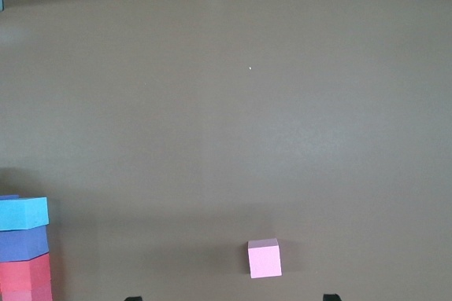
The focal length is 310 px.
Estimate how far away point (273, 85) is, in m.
0.623
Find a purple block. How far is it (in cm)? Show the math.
Pixel: (20, 245)
Edge pixels: (21, 230), (25, 260)
Size in pixels = sqrt((25 - 21)^2 + (260 - 230)^2) = 30 px
Actual size: about 5.9 cm
Depth = focal length * actual size / size in pixels = 310 * 5.9 / 30 = 61.0 cm
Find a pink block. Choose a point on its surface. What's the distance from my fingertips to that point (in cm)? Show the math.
Where the fingertips would meet: pixel (233, 300), depth: about 16.4 cm
Pink block: pixel (263, 251), depth: about 59.3 cm
Ahead = object depth - fingertip depth = 59.3 - 16.4 = 42.9 cm
Right of the fingertips: about 2.9 cm
Down from the fingertips: about 5.9 cm
Distance = sqrt(ahead^2 + right^2 + down^2) = sqrt(42.9^2 + 2.9^2 + 5.9^2) = 43.4 cm
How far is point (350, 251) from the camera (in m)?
0.647
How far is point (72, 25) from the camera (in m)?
0.622
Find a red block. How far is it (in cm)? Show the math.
Pixel: (24, 275)
Edge pixels: (22, 261), (28, 290)
Size in pixels = sqrt((28 - 22)^2 + (290 - 261)^2) = 30 px
Actual size: about 6.0 cm
Depth = focal length * actual size / size in pixels = 310 * 6.0 / 30 = 62.0 cm
